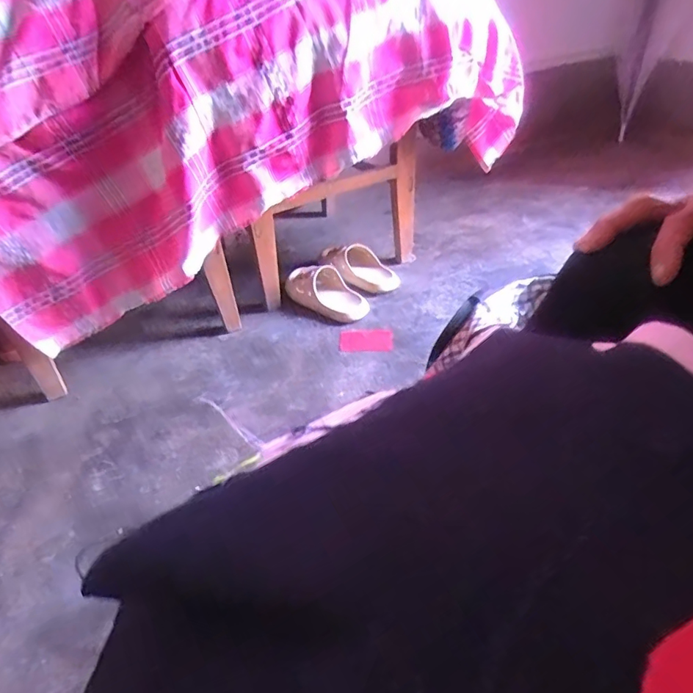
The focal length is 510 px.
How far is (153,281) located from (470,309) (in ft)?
1.698

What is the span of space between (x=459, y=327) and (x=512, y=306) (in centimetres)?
12.5

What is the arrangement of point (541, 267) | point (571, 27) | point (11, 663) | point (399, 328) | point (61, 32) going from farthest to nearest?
point (571, 27) > point (541, 267) > point (399, 328) > point (61, 32) > point (11, 663)

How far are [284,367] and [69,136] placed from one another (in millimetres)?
496

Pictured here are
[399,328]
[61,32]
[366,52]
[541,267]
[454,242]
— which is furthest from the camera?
[454,242]

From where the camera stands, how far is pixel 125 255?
32.58 inches

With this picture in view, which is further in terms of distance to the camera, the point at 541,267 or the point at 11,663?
the point at 541,267

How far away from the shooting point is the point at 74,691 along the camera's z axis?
56.7cm

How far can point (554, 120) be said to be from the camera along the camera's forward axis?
5.446ft

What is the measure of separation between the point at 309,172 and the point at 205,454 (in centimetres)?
49.3

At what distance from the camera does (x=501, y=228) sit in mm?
1315

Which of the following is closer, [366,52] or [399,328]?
[366,52]

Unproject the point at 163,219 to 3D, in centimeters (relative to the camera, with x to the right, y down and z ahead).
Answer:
(-28.9, -20.0, 80.0)

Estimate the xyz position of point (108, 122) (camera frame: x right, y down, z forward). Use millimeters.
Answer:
(-347, -326, 739)

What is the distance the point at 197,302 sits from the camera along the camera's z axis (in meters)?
1.136

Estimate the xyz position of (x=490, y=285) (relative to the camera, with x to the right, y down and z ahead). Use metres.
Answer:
(0.316, -0.134, 1.110)

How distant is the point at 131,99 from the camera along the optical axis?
2.380 feet

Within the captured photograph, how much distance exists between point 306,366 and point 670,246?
2.291 ft

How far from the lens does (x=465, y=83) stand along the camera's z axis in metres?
0.884

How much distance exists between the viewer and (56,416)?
2.908 ft

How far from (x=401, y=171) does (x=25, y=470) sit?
2.884ft

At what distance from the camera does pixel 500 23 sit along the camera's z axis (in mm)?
924

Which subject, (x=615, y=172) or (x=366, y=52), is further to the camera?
(x=615, y=172)
